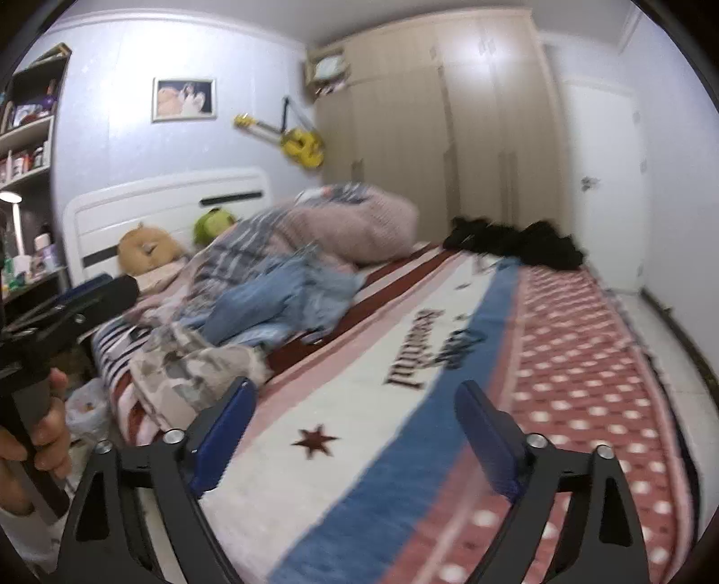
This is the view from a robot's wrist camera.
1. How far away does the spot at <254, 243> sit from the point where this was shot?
~0.771 metres
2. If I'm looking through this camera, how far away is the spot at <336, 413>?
~0.339 metres
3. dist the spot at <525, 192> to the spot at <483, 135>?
~0.515 metres
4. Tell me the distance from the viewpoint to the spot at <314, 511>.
~0.206 metres
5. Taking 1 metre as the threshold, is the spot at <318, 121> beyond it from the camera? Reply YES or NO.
YES
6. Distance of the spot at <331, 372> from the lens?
~0.432 metres
